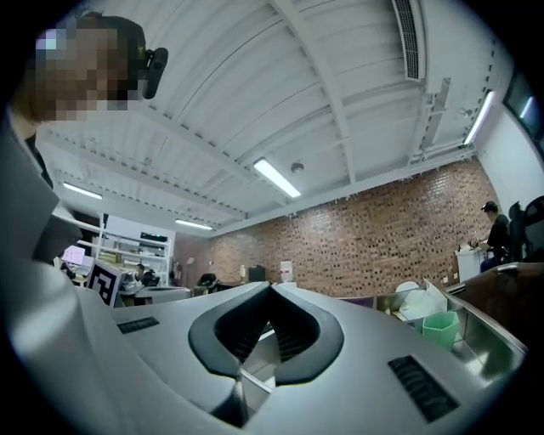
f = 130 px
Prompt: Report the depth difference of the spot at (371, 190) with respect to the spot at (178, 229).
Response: -2.65 m

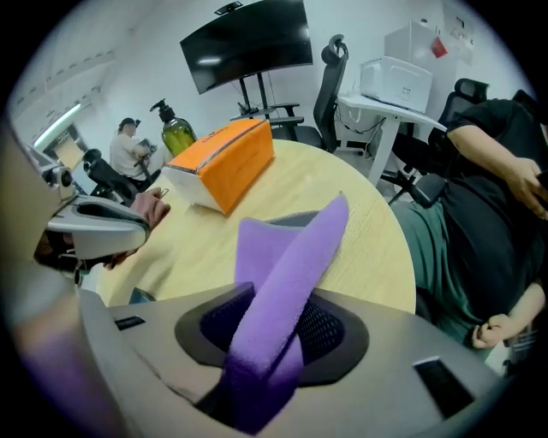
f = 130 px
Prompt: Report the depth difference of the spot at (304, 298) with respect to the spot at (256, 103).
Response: -1.46 m

